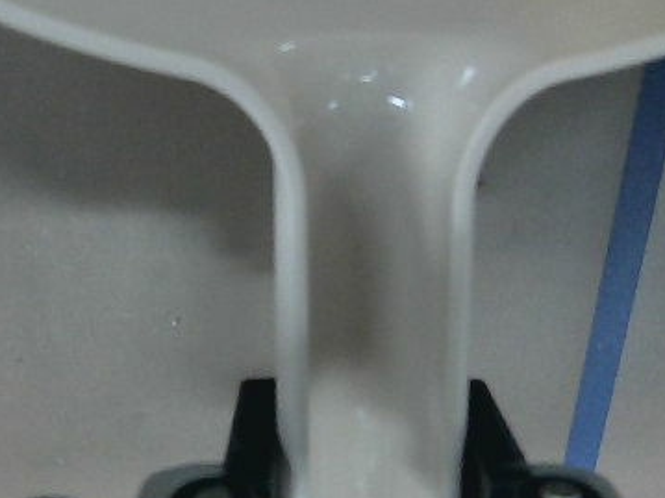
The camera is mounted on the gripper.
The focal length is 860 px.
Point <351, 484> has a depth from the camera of 158 millimeters.
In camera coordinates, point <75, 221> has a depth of 198 millimeters.
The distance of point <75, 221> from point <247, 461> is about 96 millimeters.
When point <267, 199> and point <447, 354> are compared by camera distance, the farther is point <267, 199>.
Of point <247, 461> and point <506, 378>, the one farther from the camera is point <506, 378>.
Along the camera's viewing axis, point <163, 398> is 215 millimeters out.
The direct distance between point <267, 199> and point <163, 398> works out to 58 millimeters.
